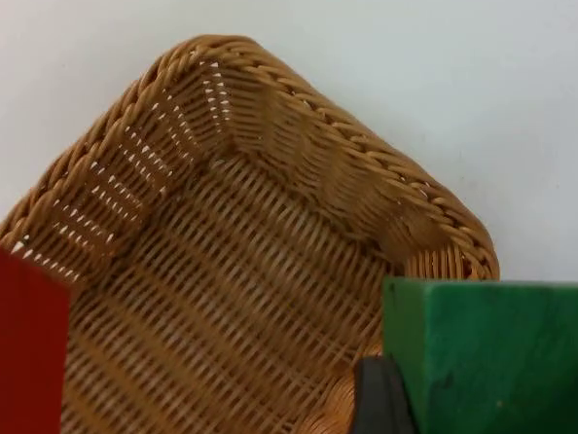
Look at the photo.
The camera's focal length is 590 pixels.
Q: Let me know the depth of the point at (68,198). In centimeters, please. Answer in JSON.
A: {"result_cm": 28.8}
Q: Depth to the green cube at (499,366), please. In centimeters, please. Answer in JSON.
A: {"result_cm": 8.9}
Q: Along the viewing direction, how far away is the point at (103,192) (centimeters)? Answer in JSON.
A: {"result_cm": 30.3}
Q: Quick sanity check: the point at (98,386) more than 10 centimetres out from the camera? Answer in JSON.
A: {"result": true}
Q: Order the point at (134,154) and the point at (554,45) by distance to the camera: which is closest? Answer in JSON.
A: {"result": "point at (134,154)"}
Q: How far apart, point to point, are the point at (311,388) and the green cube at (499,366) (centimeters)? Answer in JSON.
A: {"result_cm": 22.5}
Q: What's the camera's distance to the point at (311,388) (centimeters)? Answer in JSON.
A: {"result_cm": 30.2}
